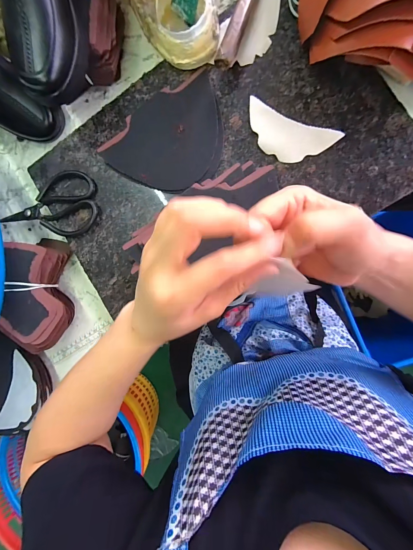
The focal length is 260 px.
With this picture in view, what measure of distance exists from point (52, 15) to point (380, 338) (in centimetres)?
125.0

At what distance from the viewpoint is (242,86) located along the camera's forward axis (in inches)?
14.31

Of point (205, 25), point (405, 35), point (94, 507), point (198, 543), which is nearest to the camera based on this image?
point (198, 543)

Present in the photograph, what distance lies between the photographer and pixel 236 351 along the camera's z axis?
41.0 centimetres

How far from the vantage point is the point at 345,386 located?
24.4cm

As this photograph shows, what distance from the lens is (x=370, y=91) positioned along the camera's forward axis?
33.8cm

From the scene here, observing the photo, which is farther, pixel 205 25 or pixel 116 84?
pixel 116 84

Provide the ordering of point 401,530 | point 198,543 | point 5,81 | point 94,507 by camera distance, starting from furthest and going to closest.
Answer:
point 5,81 → point 94,507 → point 198,543 → point 401,530

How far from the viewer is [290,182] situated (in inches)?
14.05

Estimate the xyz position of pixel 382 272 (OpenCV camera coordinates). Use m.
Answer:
(0.141, -0.002, 0.205)

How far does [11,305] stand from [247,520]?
1.267 ft

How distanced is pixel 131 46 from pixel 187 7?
0.132 meters

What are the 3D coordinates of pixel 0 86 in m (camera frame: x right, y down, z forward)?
(-0.289, -0.265, 0.358)

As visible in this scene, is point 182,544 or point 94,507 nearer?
point 182,544

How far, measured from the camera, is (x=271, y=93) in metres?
0.357

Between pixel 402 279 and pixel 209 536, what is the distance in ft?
0.793

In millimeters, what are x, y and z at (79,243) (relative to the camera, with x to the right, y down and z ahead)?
(-204, -51, 410)

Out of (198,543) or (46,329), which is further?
(46,329)

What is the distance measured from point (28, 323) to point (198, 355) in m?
0.281

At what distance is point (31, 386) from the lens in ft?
1.291

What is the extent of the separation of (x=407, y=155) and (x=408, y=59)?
10.8 cm

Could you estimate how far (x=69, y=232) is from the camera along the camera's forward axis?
410mm

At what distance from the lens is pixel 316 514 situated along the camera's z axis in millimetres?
171
